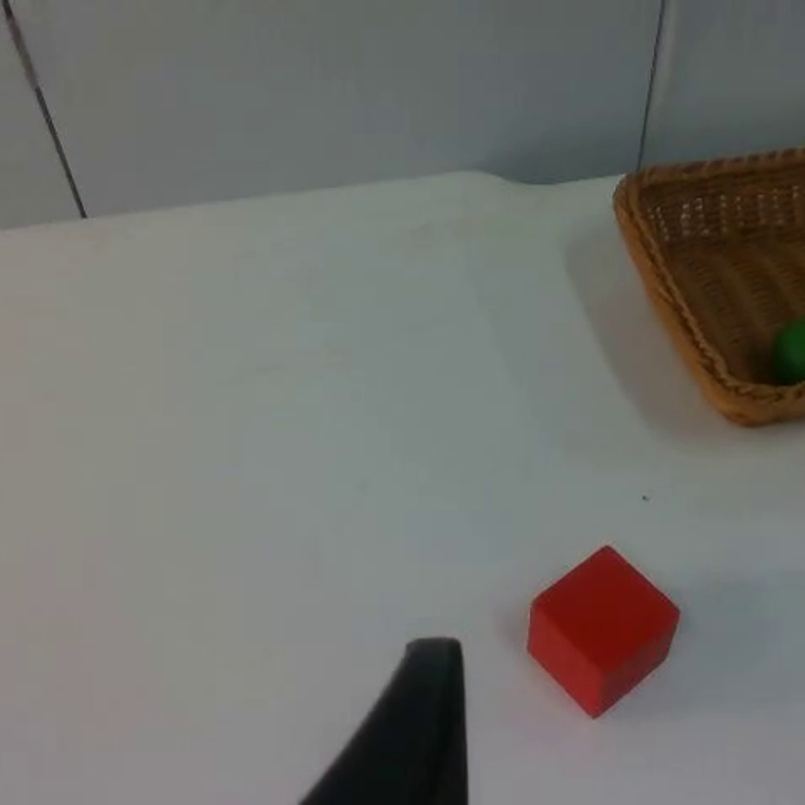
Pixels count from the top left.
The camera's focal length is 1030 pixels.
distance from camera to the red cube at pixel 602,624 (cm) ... 45.4
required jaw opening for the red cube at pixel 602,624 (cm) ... 6.2
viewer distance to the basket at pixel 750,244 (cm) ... 66.9
